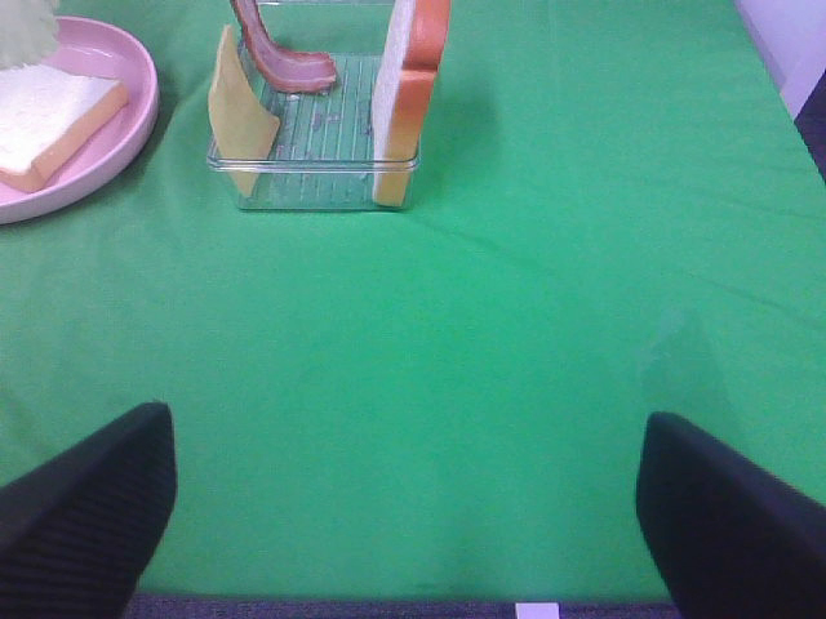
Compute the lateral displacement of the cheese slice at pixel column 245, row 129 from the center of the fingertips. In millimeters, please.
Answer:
Something like 105 mm to the left.
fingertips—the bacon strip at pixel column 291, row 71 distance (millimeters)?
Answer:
Looks like 444 mm.
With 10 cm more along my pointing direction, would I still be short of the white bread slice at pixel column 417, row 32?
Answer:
yes
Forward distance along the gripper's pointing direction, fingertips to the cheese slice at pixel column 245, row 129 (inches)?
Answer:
The cheese slice at pixel column 245, row 129 is 13.6 in ahead.
